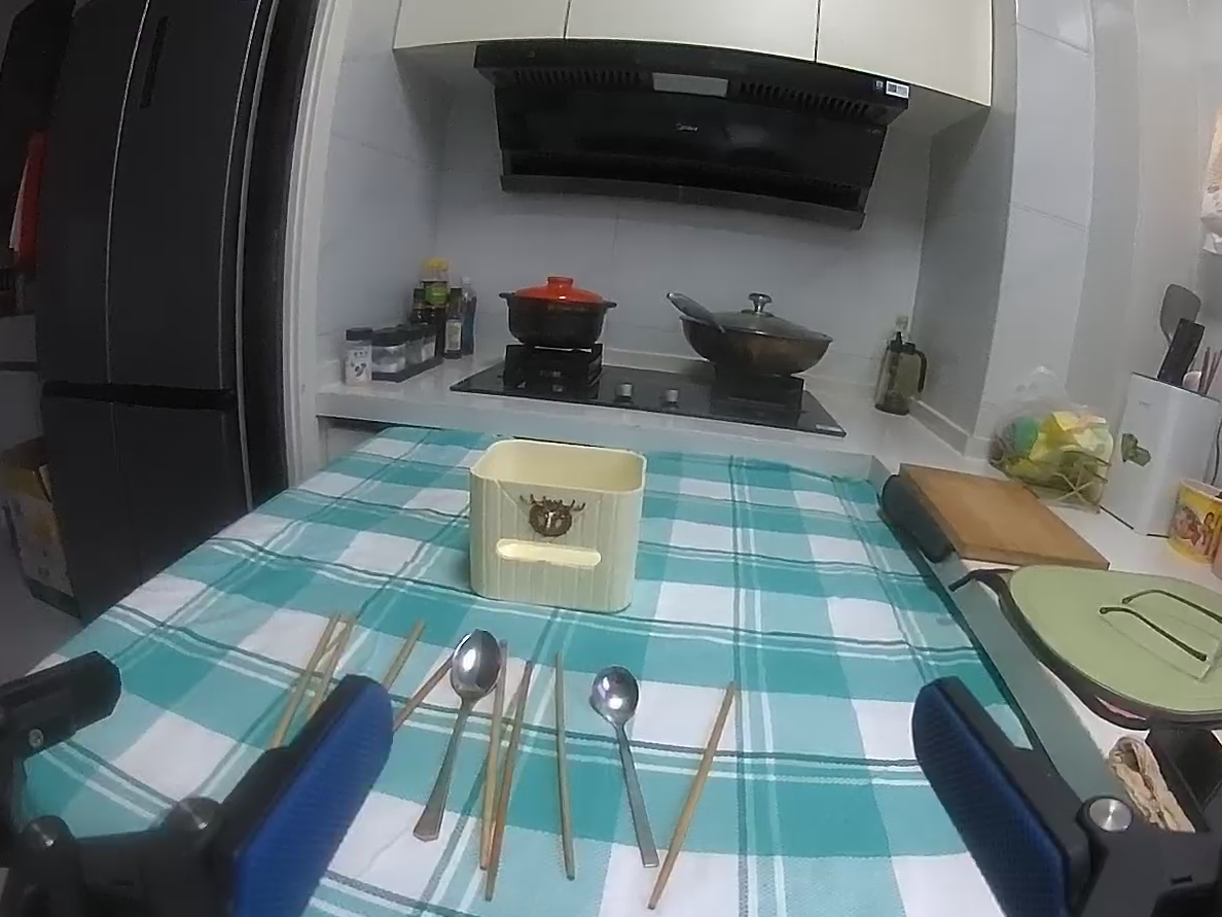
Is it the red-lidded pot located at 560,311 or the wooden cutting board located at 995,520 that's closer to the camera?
I'd say the wooden cutting board.

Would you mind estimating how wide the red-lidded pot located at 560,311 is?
My estimate is 203 mm.

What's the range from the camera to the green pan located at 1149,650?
Maybe 431 mm.

